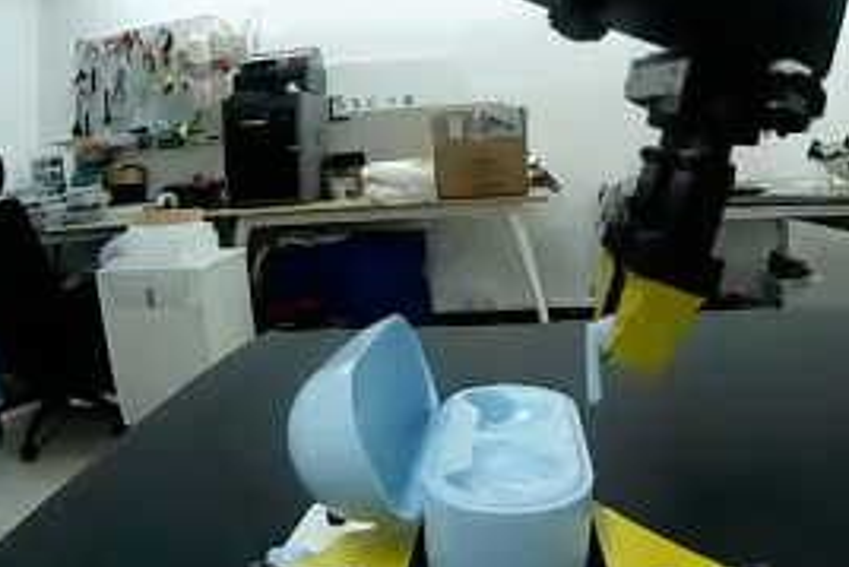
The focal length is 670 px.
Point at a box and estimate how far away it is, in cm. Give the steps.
Pixel: (483, 140)
Endpoints: (436, 155), (528, 148)
Apparent span = √((528 - 436)² + (155 - 148)²) = 92 px
Real span ≈ 34.4 cm
Depth = focal length · real span / apparent span = 670 · 34.4 / 92 = 250.5 cm
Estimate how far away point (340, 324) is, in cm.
282.6
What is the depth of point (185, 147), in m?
3.06
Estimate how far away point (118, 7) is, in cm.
298.5
